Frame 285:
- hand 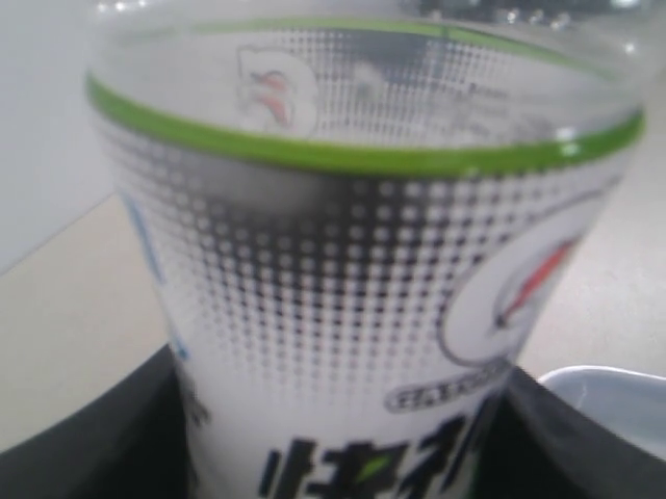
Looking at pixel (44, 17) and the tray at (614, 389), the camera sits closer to the tray at (614, 389).
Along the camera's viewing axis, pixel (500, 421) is 0.083 m out.
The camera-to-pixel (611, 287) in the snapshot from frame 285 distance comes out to 0.221 m.
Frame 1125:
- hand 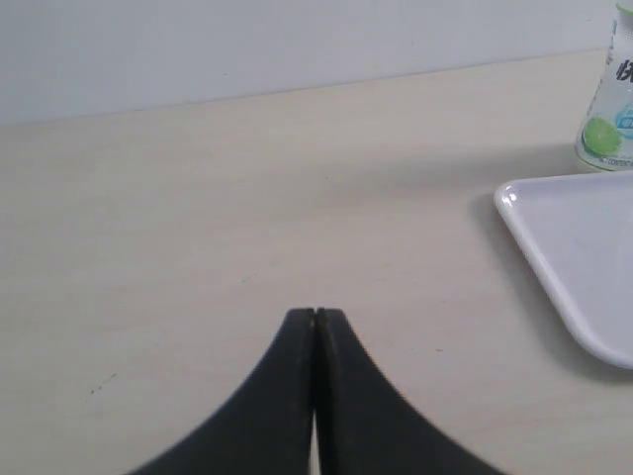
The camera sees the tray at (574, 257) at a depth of 0.364 m.
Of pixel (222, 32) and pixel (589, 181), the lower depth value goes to pixel (589, 181).
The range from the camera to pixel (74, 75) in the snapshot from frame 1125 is 0.594 m.
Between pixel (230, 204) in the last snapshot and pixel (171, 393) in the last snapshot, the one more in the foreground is pixel (171, 393) in the last snapshot.
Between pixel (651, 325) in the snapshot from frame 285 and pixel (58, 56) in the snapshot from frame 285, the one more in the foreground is pixel (651, 325) in the snapshot from frame 285.
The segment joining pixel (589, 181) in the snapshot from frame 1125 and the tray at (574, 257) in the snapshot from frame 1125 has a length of 0.098 m.
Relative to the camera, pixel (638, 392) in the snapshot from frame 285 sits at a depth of 0.167 m.
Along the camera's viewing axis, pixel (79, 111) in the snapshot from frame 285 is 0.368 m out.
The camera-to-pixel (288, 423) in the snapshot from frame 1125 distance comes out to 0.070 m.
